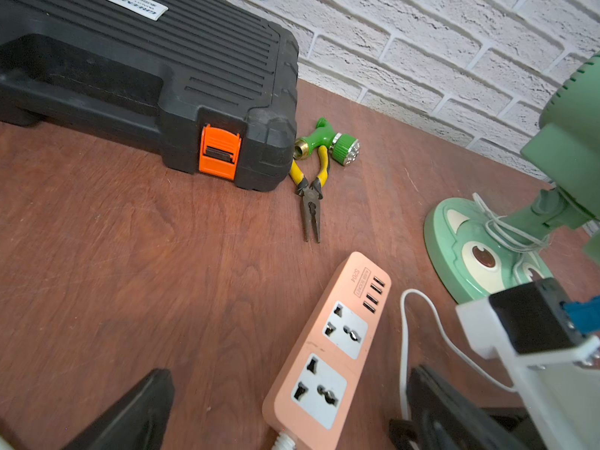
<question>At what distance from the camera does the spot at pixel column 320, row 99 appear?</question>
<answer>18.1 inches</answer>
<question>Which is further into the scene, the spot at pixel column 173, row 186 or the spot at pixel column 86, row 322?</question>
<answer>the spot at pixel column 173, row 186</answer>
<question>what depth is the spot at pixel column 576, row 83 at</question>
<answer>9.9 inches</answer>
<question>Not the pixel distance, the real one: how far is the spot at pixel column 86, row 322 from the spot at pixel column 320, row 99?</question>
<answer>17.3 inches</answer>
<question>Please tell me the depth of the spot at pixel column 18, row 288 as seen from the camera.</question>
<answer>6.4 inches</answer>
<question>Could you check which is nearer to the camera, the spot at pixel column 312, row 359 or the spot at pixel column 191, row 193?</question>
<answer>the spot at pixel column 312, row 359</answer>
